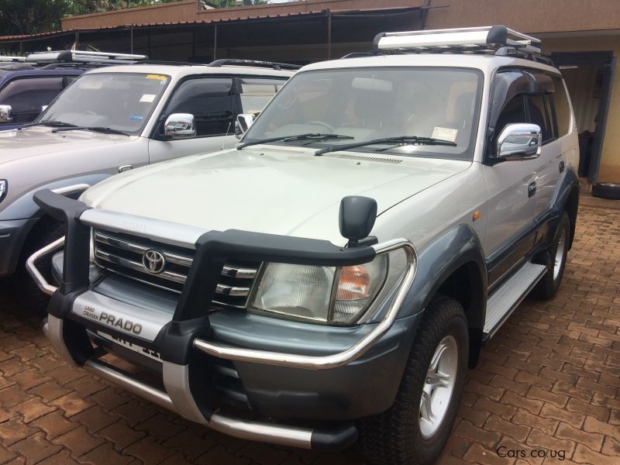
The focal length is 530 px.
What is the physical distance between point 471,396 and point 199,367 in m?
1.99

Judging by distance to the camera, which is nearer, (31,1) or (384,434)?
(384,434)

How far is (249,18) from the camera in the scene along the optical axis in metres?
10.0

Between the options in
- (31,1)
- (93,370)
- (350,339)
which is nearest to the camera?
(350,339)

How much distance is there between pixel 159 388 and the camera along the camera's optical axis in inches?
85.7

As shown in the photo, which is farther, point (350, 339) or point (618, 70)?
point (618, 70)

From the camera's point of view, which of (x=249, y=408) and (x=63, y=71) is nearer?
(x=249, y=408)

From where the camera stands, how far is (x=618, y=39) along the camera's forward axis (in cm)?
936

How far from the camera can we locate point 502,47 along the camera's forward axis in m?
3.78

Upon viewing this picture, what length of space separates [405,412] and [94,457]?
155 centimetres

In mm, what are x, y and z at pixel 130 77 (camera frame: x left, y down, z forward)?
(1706, -1477, 5078)

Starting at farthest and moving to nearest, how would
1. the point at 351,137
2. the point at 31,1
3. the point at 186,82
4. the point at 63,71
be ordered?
the point at 31,1
the point at 63,71
the point at 186,82
the point at 351,137

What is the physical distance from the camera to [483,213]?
2941mm

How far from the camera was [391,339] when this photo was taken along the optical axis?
78.8 inches

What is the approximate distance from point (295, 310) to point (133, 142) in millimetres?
2978

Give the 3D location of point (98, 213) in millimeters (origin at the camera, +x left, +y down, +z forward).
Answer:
(934, -84, 2363)

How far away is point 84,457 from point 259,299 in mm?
1348

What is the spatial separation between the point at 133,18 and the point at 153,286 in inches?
593

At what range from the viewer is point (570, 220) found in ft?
16.5

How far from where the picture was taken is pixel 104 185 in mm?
2939

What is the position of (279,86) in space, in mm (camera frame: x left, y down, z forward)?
(343, -1638, 5988)

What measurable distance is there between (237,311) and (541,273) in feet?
9.69

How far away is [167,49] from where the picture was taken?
15.6m
